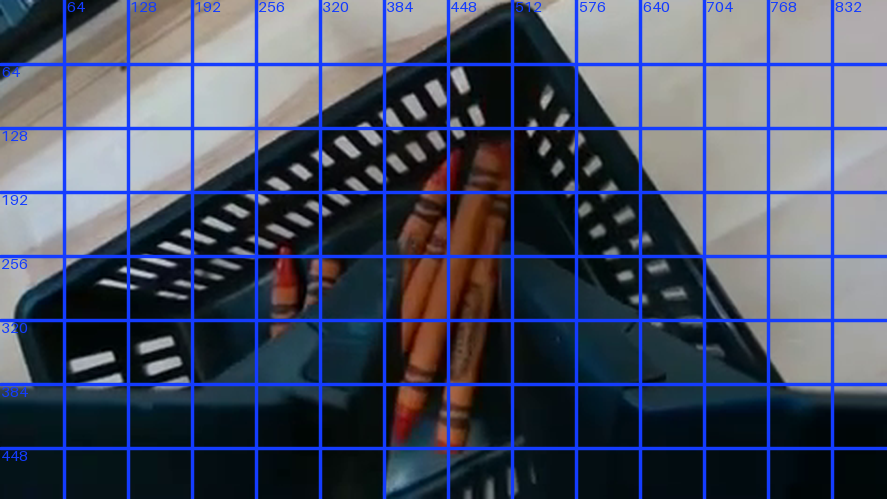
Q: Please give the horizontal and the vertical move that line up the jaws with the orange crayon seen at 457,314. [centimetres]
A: right by 0.6 centimeters, then down by 4.3 centimeters
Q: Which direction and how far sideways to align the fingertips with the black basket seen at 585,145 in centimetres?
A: right by 3.4 centimeters
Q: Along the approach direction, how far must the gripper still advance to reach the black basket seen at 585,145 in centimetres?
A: 4.4 centimeters
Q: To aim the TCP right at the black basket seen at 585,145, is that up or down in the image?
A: up
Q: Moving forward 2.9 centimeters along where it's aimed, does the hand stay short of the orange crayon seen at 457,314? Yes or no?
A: yes
